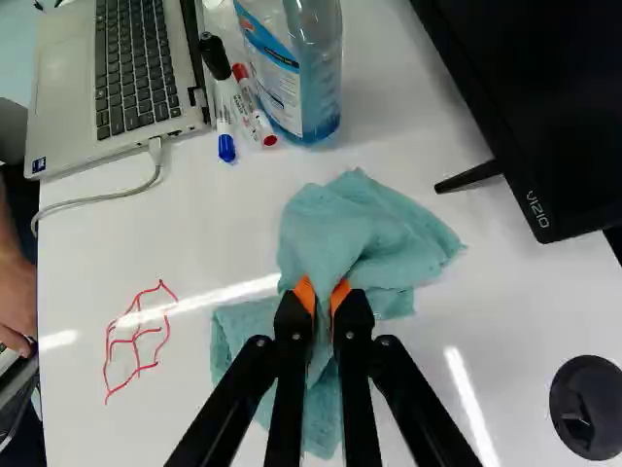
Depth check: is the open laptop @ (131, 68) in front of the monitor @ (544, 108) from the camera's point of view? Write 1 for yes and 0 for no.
0

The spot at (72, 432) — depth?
Measured from the camera, the spot at (72, 432) is 205 millimeters away.

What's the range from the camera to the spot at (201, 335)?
From the viewpoint of this photo, the spot at (201, 335) is 224 millimeters away.

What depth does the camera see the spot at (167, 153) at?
Along the camera's viewing axis, the spot at (167, 153) is 274 millimeters out.

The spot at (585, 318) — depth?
Relative to the camera, the spot at (585, 318) sits at a depth of 218 millimeters.

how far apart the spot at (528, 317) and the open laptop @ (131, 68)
In the real scene, the spot at (528, 317) and the open laptop @ (131, 68) are separated by 536 millimeters, point to point.

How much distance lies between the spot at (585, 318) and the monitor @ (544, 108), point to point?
The distance separating the spot at (585, 318) and the monitor @ (544, 108) is roughly 203 millimeters.

